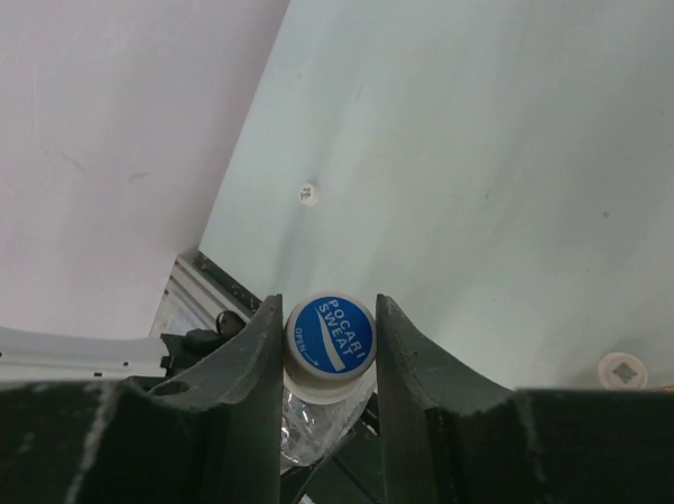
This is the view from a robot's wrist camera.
| the surface at (74, 400) observed depth | 0.03 m |
| depth to the surface at (645, 49) | 0.35 m |
| more remote of the surface at (394, 147) and the surface at (282, 263) | the surface at (282, 263) |
| the surface at (372, 226) depth value | 0.51 m |
| depth of the surface at (81, 371) | 0.44 m |
